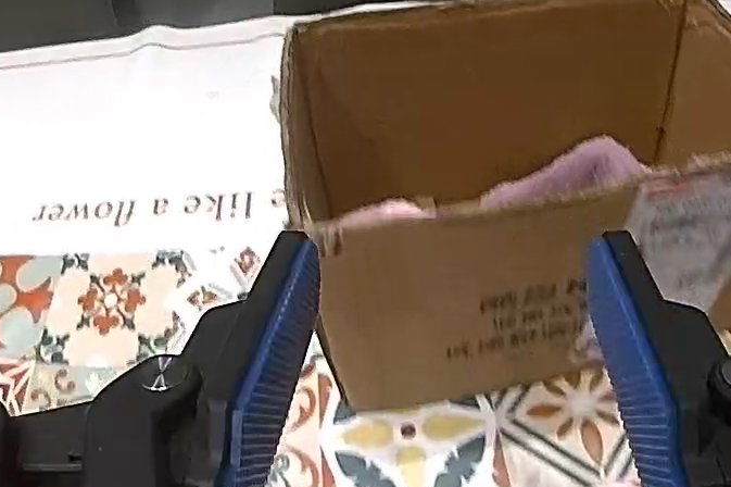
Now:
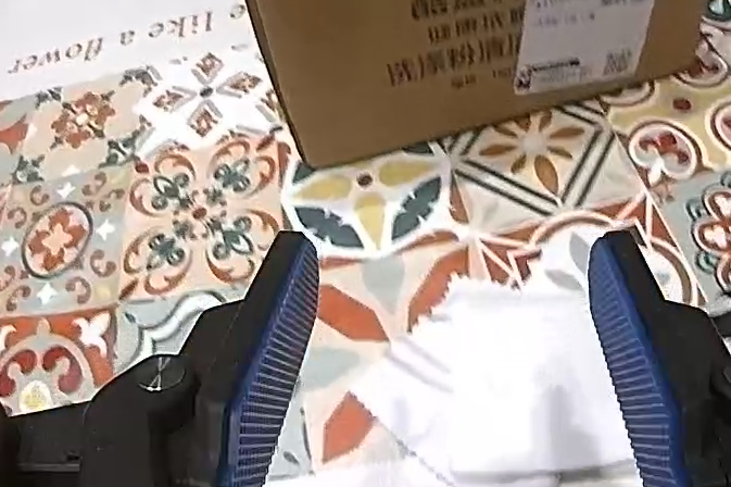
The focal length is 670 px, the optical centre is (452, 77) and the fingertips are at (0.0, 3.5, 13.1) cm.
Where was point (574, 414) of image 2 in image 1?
out of view
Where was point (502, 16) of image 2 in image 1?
[570, 306]
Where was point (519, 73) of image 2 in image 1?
[578, 345]
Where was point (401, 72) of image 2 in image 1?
[459, 351]
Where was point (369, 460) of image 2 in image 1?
out of view
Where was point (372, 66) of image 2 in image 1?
[429, 345]
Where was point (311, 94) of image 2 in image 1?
[362, 363]
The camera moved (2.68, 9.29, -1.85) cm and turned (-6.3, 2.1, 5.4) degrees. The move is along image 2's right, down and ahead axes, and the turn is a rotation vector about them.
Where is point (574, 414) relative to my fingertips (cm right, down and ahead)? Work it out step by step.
Match in image 1: out of view, so can't triangulate
Estimated depth ≈ 23.7 cm
Right of the camera ≈ 4.8 cm
Down from the camera ≈ 13.2 cm
Offset = (right, down, depth) − fingertips = (4.8, 13.2, 23.7) − (0.0, 3.5, 13.1) = (4.8, 9.7, 10.6) cm
Would the fingertips close on that exact spot? no
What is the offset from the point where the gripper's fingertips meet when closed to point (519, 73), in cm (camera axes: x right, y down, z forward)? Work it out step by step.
Match in image 1: (578, 345)
Lens distortion: too large to triangulate
Estimated depth ≈ 33.9 cm
Right of the camera = (x − centre x) × depth / focal length = (519 − 452) × 33.9 / 670 = 3.4 cm
Down from the camera = (y − centre y) × depth / focal length = (73 − 77) × 33.9 / 670 = -0.2 cm
Offset = (right, down, depth) − fingertips = (3.4, -0.2, 33.9) − (0.0, 3.5, 13.1) = (3.4, -3.7, 20.8) cm
Would the fingertips close on that exact spot? no
